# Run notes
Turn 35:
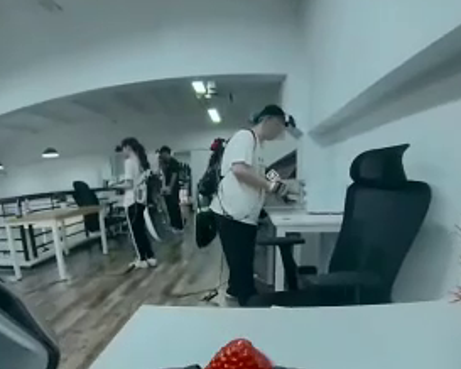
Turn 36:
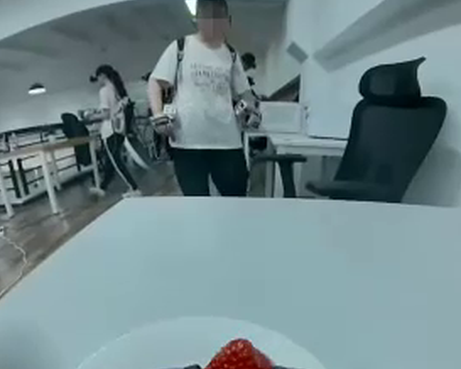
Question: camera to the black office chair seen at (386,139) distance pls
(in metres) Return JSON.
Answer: {"estimate_m": 0.925}

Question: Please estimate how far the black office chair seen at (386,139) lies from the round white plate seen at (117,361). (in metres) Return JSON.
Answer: {"estimate_m": 1.087}

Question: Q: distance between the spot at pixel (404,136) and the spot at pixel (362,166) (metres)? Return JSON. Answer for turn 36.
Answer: {"estimate_m": 0.228}

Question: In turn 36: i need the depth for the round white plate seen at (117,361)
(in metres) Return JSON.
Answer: {"estimate_m": 0.117}

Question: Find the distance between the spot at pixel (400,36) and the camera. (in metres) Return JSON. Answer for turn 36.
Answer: {"estimate_m": 1.106}

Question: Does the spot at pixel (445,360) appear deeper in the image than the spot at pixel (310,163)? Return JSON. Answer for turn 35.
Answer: {"estimate": false}

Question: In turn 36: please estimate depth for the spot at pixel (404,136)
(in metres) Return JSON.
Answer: {"estimate_m": 0.830}

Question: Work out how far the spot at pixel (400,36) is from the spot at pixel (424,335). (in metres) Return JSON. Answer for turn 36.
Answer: {"estimate_m": 1.480}

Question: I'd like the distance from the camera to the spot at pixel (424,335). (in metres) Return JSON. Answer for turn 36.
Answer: {"estimate_m": 0.132}

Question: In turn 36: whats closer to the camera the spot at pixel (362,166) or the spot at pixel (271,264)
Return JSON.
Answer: {"estimate": "spot at pixel (271,264)"}

